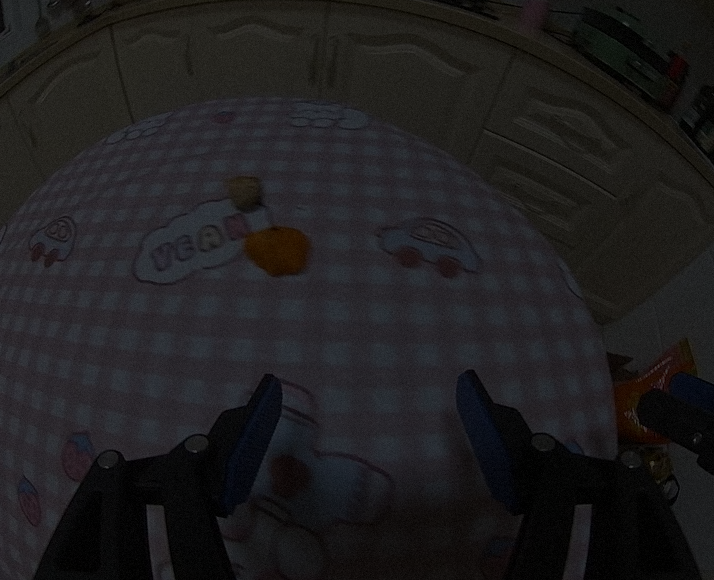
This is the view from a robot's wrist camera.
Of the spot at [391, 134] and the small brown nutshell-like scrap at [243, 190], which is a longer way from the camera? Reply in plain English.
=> The spot at [391, 134] is the more distant one.
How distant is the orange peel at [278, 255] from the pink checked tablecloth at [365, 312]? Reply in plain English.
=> Around 0.058 m.
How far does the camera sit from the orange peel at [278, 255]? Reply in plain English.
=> Estimated at 0.179 m.
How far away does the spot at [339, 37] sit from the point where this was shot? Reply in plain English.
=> Estimated at 0.564 m.
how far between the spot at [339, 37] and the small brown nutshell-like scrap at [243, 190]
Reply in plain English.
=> I'd say 0.619 m.
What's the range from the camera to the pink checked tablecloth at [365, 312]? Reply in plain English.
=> It's about 0.176 m away.
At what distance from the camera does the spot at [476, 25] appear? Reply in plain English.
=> 0.447 m, roughly.
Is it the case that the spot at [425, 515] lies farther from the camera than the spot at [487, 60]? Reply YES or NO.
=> NO.
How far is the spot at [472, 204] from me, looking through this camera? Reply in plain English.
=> Somewhere near 0.232 m.
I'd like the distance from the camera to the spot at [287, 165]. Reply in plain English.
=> Depth: 0.232 m.
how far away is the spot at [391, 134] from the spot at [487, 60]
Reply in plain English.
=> Estimated: 0.476 m.
